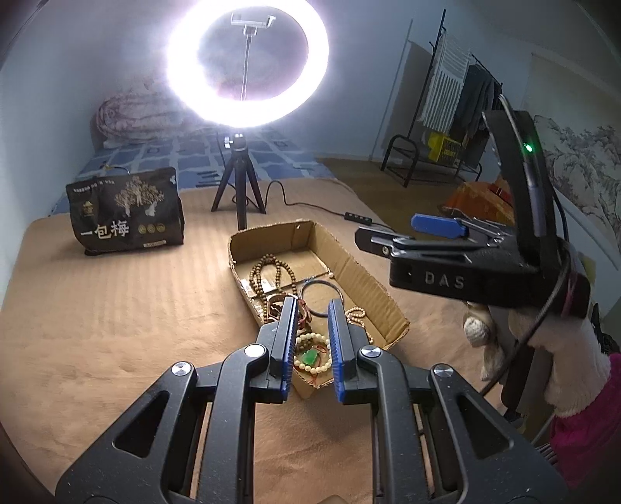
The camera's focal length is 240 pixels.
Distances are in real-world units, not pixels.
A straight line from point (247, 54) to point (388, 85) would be 199.5cm long.
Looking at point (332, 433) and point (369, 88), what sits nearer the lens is point (332, 433).
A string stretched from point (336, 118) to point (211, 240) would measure 175.3cm.
